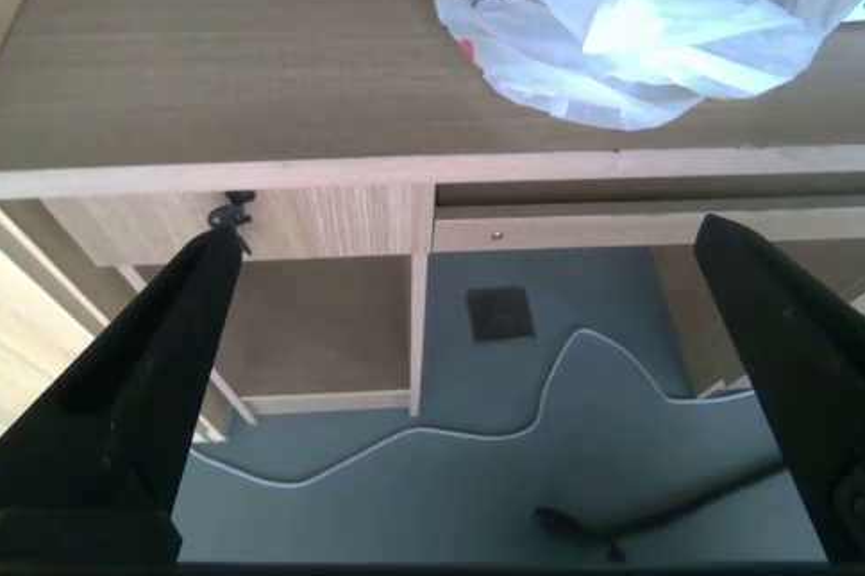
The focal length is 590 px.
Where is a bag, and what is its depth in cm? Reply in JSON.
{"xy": [615, 27], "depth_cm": 34.7}
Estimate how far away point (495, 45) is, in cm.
39.5
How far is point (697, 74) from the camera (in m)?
0.375
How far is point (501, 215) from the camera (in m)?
0.475
